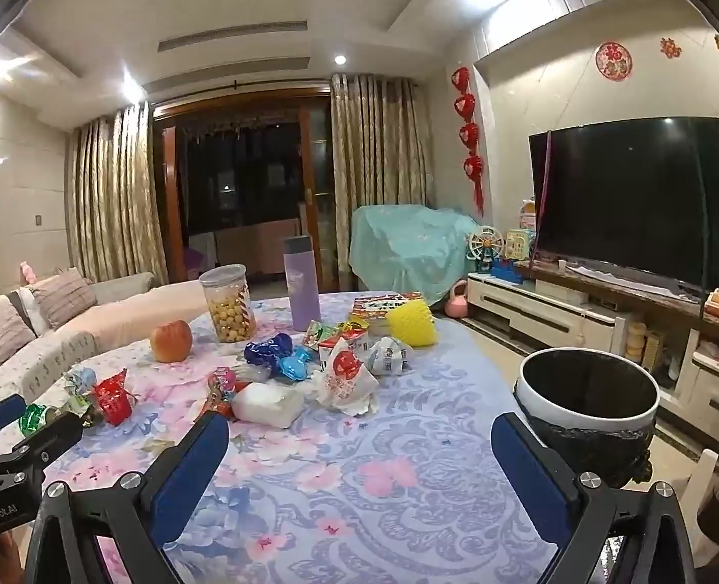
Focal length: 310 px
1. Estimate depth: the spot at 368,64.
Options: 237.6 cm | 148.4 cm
237.6 cm
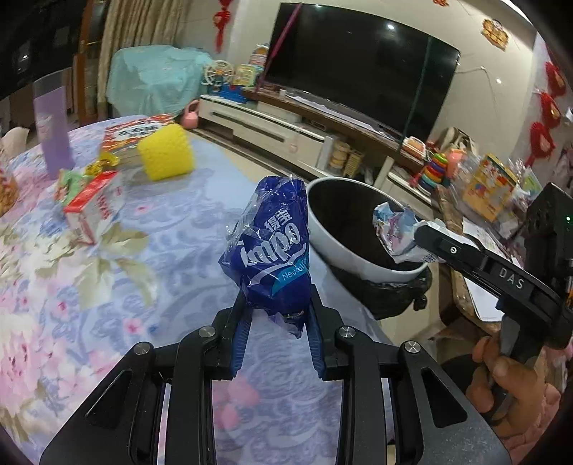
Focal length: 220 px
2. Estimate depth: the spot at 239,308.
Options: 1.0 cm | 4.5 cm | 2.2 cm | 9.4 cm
9.4 cm
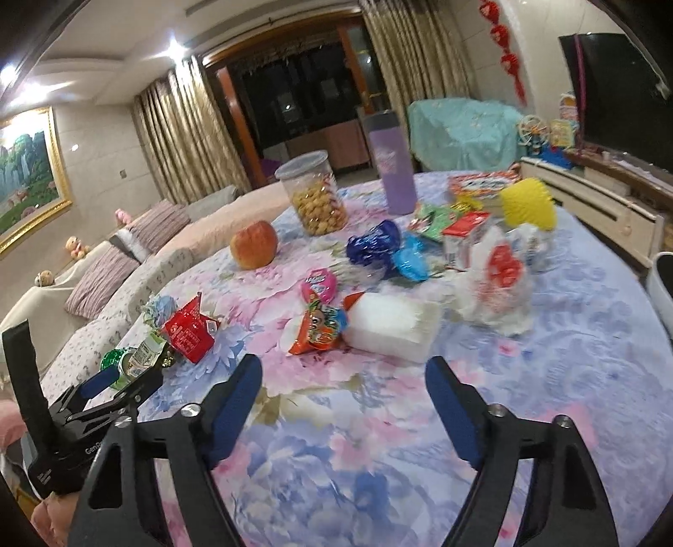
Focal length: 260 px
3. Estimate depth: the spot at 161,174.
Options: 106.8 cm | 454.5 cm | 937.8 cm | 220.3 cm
220.3 cm
